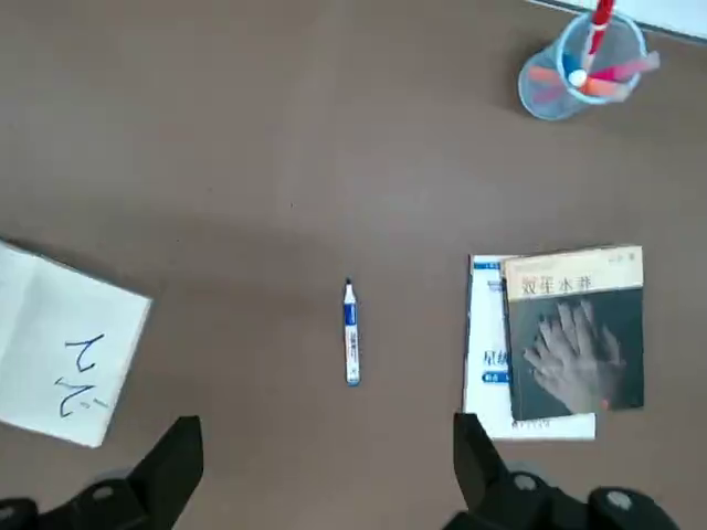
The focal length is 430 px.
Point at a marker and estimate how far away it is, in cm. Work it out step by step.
Pixel: (350, 332)
Endpoints: (349, 278), (353, 385)
Span in the image = sqrt((353 - 349)**2 + (385 - 278)**2) = 107 px
Physical span ~ 13.6 cm
Depth = focal length * physical span / span in the image = 430 * 13.6 / 107 = 54.7 cm
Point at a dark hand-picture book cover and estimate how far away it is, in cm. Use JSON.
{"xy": [574, 335], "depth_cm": 52.5}
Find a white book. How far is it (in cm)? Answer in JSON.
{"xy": [485, 364], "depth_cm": 54.4}
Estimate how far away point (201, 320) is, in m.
0.539
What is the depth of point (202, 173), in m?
0.521
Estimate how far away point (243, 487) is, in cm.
56.3
